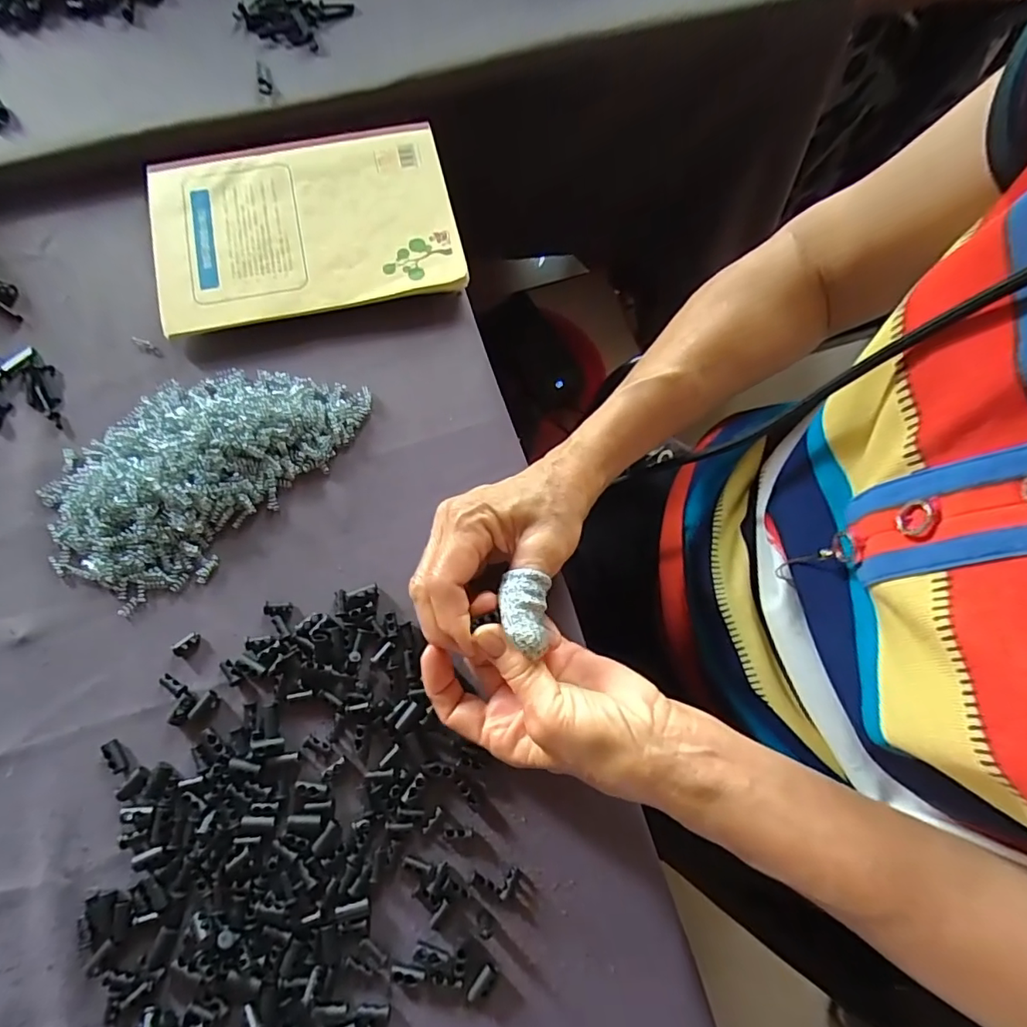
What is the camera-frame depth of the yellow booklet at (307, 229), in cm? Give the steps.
Edges: (152, 253), (451, 203)
Actual size across the line of sight ≈ 20.8 cm
Apparent size = √((451 − 152)² + (253 − 203)²) = 303 px
Focal length ≈ 520 px
Depth = focal length × actual size ÷ apparent size = 520 × 20.8 ÷ 303 = 35.7 cm
